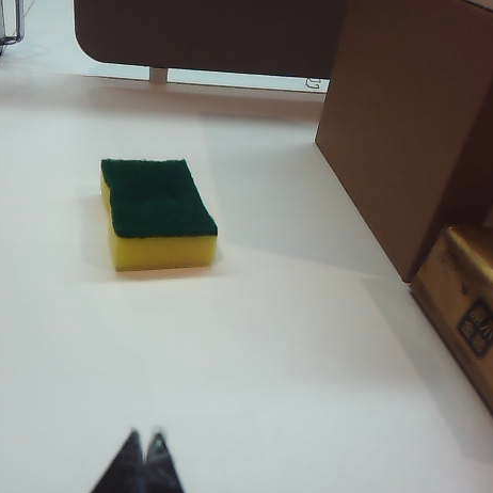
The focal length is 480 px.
Query: If a divider were set up midway between the sponge and the gold-edged tissue pack, which compartment would the gold-edged tissue pack end up in, from the camera's view: right or left?
Result: right
Query: If this image were rotated a full 360 degrees, on which side of the sponge would the gold-edged tissue pack be, left or right?
Result: right
Query: Sorting detections by x descending, would the brown cardboard box at (424, 118) come before or after an object sitting exactly at the image centre?
Result: before
